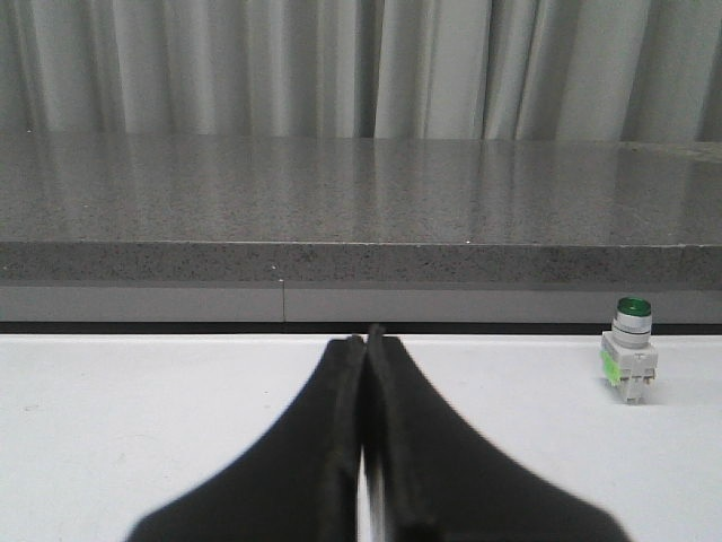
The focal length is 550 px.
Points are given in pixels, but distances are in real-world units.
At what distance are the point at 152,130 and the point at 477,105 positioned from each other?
0.636 meters

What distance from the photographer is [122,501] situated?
1.134 ft

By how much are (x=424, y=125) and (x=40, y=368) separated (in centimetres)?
80.5

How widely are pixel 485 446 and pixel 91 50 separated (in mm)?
1196

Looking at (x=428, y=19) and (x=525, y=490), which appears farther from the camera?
(x=428, y=19)

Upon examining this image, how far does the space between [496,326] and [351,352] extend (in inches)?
18.74

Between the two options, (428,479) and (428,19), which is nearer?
(428,479)

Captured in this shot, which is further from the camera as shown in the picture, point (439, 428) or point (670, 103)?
point (670, 103)

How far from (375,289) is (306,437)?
0.467 meters

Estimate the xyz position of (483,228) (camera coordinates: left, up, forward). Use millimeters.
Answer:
(-122, 17, 555)

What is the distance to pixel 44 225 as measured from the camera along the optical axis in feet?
1.799

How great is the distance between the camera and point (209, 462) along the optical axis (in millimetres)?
380

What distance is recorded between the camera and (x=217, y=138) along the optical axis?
3.457ft

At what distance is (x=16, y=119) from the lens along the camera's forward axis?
109.3cm

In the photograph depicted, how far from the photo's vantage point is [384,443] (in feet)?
0.270

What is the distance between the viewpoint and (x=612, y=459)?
0.387m

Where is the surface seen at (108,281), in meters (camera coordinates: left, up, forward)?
(0.241, -0.034, 0.529)

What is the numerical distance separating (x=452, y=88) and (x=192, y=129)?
513mm

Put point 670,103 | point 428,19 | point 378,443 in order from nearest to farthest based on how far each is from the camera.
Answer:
point 378,443
point 428,19
point 670,103

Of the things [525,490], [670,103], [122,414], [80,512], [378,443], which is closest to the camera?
[525,490]

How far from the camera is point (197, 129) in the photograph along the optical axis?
3.571ft

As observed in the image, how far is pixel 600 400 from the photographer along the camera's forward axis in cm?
45.0

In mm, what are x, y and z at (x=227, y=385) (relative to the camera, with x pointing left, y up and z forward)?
(112, -116, 463)
